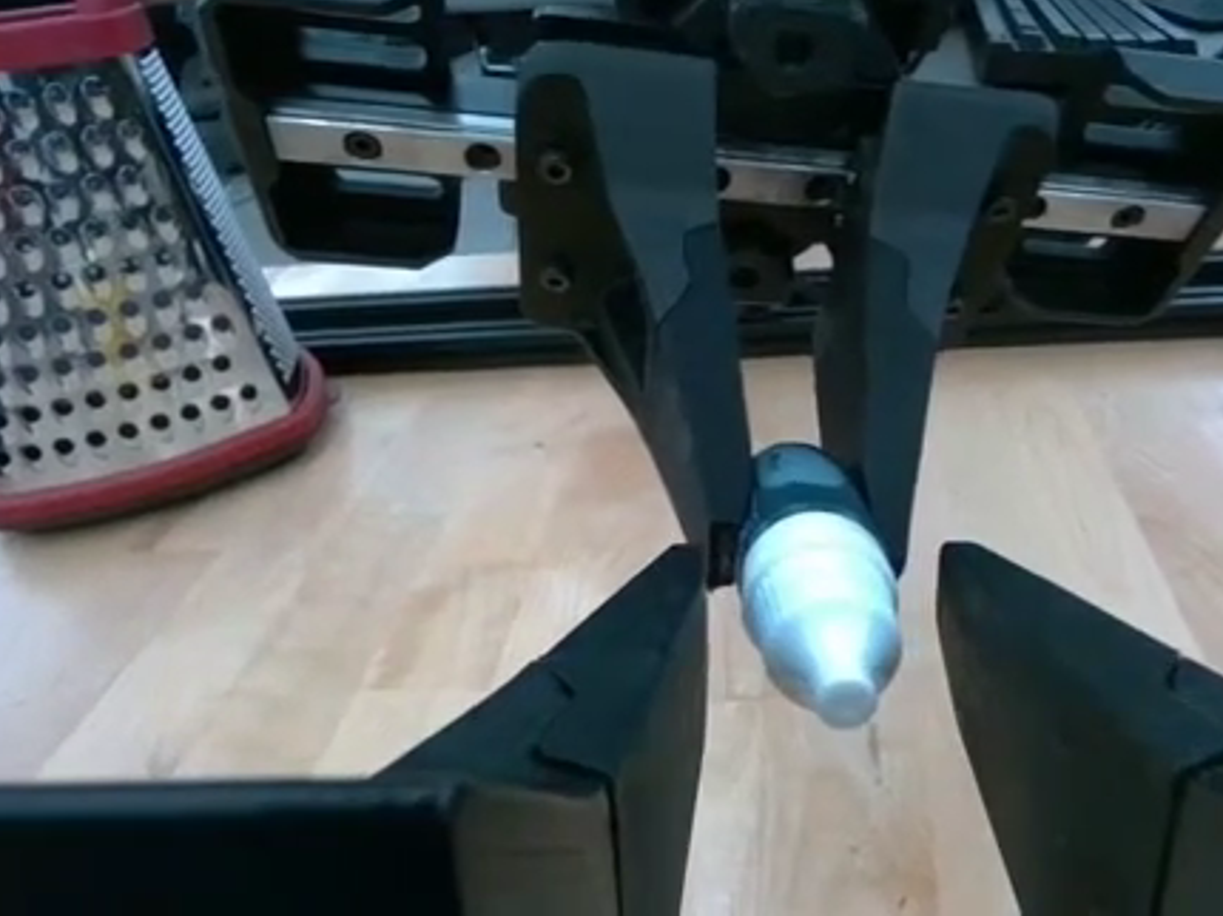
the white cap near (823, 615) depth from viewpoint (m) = 0.091
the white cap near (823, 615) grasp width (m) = 0.015
